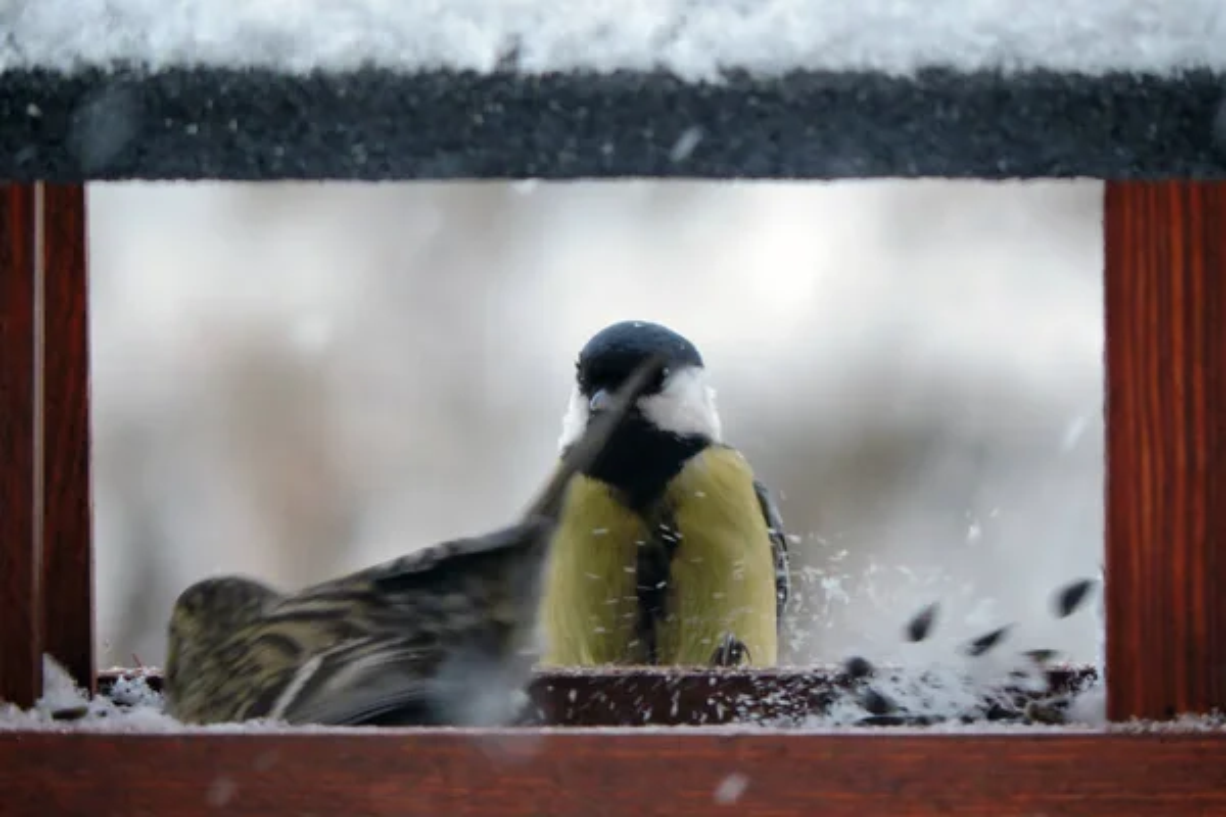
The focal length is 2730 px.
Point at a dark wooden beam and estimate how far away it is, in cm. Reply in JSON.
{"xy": [66, 434], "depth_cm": 54.4}
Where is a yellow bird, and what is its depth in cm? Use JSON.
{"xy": [661, 525], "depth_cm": 71.5}
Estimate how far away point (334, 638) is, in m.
0.51
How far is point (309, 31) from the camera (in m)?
0.45
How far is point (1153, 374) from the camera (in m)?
0.47
